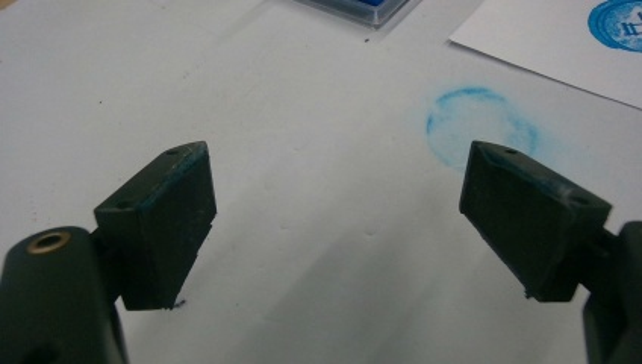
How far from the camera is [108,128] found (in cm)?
19.0

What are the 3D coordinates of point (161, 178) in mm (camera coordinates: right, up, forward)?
(-38, 1, 78)

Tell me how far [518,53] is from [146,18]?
0.821 feet

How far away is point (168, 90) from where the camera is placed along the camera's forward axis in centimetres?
19.8

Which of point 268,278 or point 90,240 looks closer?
point 90,240

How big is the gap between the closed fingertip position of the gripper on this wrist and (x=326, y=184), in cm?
3.9

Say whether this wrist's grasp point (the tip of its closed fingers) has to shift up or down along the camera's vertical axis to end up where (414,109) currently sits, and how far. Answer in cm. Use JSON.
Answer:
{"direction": "up", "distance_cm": 3.0}

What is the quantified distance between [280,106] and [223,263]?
8.5cm

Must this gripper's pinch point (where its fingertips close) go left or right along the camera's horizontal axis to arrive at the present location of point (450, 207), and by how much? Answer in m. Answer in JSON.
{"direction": "right", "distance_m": 0.047}

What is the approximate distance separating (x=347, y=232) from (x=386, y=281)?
2.4cm

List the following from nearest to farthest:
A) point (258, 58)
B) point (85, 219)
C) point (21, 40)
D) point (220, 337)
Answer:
point (220, 337), point (85, 219), point (258, 58), point (21, 40)

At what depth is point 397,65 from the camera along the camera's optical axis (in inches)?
6.91

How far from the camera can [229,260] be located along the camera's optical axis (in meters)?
0.14

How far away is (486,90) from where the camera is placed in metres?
0.16

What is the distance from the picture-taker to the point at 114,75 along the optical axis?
8.47 inches

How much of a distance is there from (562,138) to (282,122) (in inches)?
4.99

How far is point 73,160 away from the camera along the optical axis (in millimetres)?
182

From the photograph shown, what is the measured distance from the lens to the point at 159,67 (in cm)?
21.1

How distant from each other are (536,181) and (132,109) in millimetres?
206

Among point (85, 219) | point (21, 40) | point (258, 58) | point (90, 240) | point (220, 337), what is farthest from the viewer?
point (21, 40)

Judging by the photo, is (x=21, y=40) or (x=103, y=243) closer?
(x=103, y=243)

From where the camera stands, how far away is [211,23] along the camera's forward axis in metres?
0.23

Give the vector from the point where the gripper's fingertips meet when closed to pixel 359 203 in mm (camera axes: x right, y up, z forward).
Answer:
(12, -14, 31)

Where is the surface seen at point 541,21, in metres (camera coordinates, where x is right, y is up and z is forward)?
(0.117, 0.085, 0.173)

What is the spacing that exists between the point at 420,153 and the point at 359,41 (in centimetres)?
8.5

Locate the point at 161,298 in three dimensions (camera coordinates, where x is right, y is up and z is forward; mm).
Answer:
(-36, -26, 74)

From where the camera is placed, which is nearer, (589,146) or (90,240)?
(90,240)
